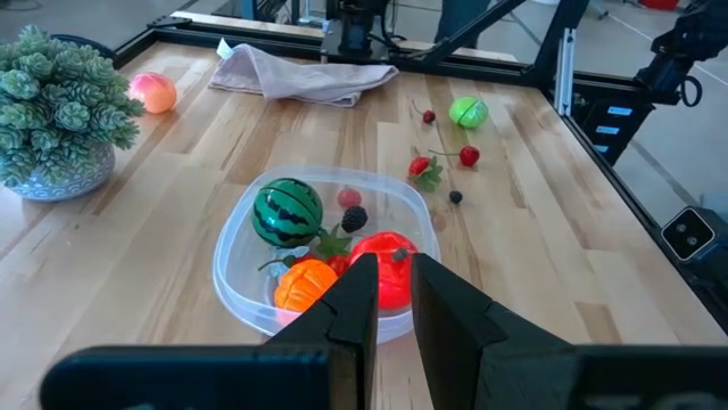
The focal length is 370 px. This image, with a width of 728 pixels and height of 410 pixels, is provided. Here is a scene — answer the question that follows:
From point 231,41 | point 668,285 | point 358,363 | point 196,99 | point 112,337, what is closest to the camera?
point 358,363

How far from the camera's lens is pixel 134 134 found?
13.81 inches

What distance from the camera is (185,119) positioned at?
503 millimetres

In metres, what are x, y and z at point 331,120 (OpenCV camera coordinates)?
(-0.052, -0.130, 0.543)

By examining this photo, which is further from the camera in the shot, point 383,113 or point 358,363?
point 383,113

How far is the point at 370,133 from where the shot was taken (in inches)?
20.71

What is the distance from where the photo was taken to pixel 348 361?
0.162 feet

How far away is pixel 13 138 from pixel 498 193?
46.9cm

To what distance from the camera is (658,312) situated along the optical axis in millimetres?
336

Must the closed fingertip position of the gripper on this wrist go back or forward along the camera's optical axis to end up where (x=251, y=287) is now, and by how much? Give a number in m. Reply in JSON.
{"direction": "forward", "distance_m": 0.194}

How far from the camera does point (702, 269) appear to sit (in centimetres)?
36.3

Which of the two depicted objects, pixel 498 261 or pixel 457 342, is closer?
pixel 457 342

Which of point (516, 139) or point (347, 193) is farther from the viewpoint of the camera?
point (516, 139)

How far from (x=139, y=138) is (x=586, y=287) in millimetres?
530

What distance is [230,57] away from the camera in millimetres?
582

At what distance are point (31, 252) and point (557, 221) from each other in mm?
520

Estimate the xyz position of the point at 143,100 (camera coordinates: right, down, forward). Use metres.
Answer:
(-0.294, -0.142, 0.481)

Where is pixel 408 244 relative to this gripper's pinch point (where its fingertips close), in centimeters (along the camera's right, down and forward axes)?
(2.2, 0.8, 17.5)

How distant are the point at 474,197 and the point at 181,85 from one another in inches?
18.73

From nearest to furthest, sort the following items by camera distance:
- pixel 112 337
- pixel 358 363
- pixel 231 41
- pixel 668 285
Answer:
pixel 358 363, pixel 112 337, pixel 668 285, pixel 231 41

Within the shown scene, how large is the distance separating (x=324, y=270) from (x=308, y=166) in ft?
0.613

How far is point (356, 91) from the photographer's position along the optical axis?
0.593 metres

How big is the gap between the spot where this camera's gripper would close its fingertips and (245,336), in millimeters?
212

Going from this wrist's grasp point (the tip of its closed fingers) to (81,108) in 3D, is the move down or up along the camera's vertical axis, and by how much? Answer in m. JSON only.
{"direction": "up", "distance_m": 0.101}

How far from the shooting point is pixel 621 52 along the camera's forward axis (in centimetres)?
320.6

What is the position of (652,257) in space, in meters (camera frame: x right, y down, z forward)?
(0.306, 0.053, 0.391)

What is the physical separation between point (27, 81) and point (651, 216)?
24.69 inches
